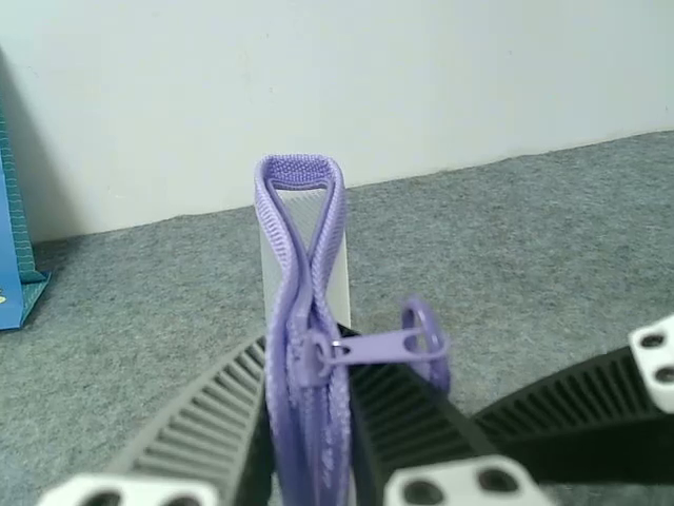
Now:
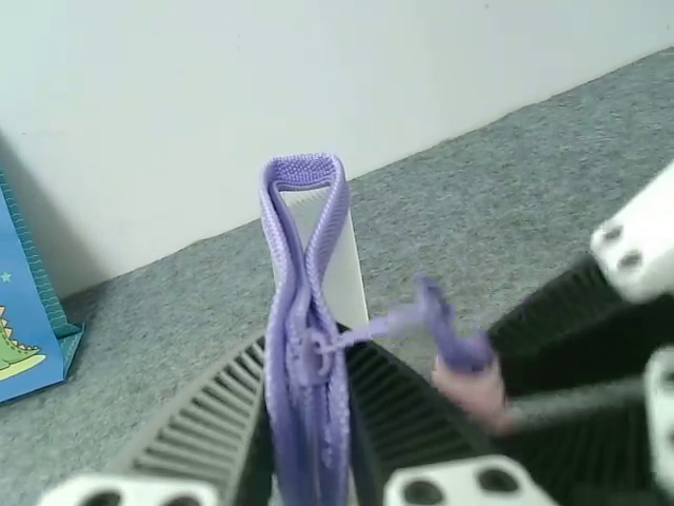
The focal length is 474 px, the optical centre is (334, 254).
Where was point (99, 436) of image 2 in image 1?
[48, 391]
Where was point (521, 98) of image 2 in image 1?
[522, 147]
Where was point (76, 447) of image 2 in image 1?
[21, 397]
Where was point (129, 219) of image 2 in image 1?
[118, 179]
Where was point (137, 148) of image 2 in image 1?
[144, 110]
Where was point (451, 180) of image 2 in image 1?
[443, 210]
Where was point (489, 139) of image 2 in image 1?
[484, 179]
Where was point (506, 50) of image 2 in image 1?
[517, 98]
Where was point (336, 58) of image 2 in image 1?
[358, 69]
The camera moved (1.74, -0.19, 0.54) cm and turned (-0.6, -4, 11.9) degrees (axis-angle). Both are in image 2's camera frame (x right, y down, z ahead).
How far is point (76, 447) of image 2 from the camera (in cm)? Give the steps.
In image 1: (21, 397)
Lens distortion: small
With the camera's turn undone = (21, 397) rotated by (0.6, 4, -11.9) degrees = (101, 442)
Shift in x = 101 - 76 = 25 px
Pixels from centre = 101 - 334 = -233 px
Depth = (focal length * move right - pixels from centre * move ahead) / shift = (474 * 1.74 - (-233) * 0.54) / 25 = (824.76 - (-125.82)) / 25 = 950.58 / 25 = 38.0 cm
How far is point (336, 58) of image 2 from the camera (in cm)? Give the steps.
In image 1: (358, 69)
Lens distortion: small
With the camera's turn undone = (358, 69) rotated by (0.6, 4, -11.9) degrees = (352, 58)
Shift in x = 352 - 336 = 16 px
Pixels from centre = 352 - 334 = 18 px
Depth = (focal length * move right - pixels from centre * move ahead) / shift = (474 * 1.74 - 18 * 0.54) / 16 = (824.76 - 9.72) / 16 = 815.04 / 16 = 50.9 cm
